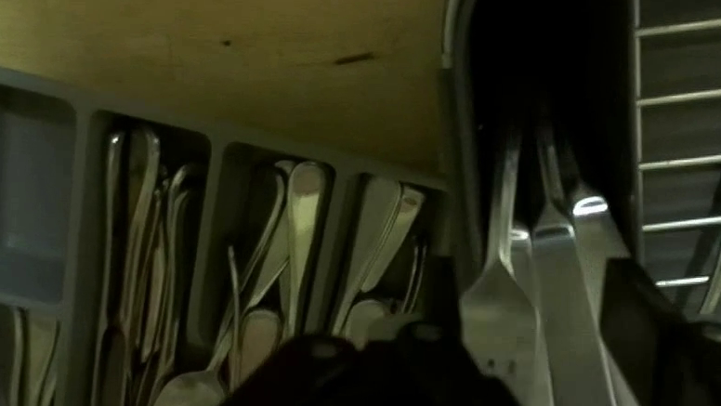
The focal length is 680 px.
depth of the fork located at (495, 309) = 0.193 m
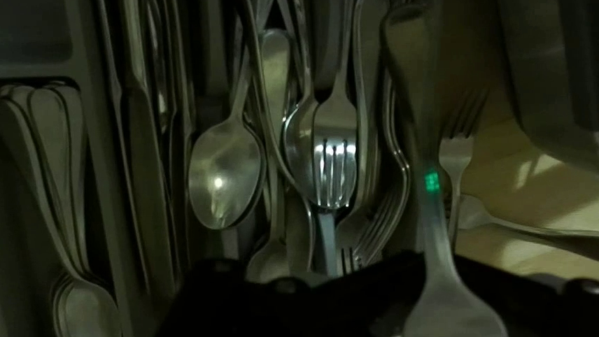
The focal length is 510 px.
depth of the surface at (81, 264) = 0.305 m
